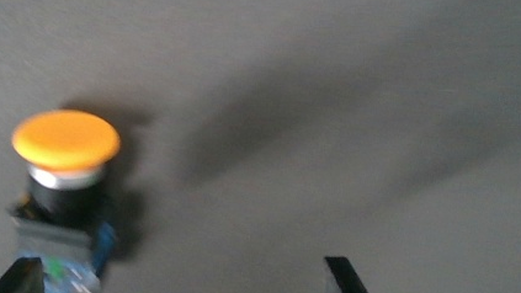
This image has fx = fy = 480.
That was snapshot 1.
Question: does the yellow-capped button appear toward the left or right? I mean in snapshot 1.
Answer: left

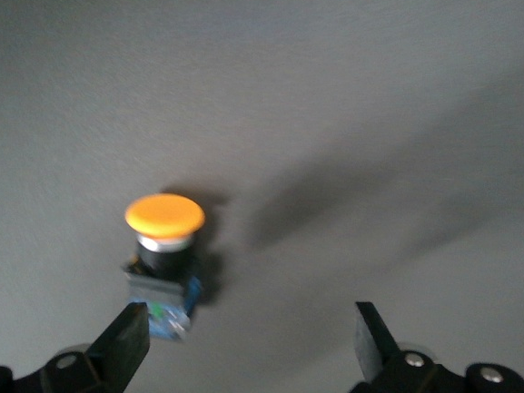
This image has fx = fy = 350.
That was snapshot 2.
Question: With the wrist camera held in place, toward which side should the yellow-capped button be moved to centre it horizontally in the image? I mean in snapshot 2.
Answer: right

